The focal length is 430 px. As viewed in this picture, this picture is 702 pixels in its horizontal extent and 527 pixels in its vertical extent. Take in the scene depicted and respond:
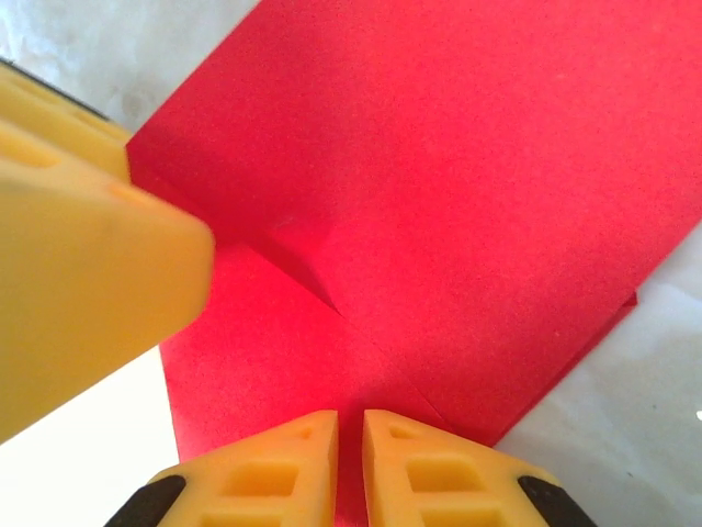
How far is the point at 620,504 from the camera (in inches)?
2.88

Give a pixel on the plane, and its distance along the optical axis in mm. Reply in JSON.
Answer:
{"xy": [461, 198], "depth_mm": 85}

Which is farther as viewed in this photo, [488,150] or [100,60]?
[100,60]

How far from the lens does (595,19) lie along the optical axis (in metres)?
0.077

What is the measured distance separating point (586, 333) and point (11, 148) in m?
0.096

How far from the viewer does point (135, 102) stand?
0.132 metres

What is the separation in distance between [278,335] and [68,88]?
12.2 cm

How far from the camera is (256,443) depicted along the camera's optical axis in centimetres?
7.4

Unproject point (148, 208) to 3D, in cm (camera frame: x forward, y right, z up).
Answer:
(6.8, -3.2, 1.0)

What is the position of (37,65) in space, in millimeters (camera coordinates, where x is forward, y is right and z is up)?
(156, -115, 74)

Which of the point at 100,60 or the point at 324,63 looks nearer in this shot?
the point at 324,63

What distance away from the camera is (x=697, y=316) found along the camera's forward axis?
70 millimetres

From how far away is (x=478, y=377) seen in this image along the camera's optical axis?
0.084 m

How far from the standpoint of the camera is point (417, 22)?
8.9 centimetres

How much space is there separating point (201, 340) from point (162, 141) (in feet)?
0.160

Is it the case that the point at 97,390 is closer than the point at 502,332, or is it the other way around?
the point at 502,332

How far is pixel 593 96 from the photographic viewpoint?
76 mm
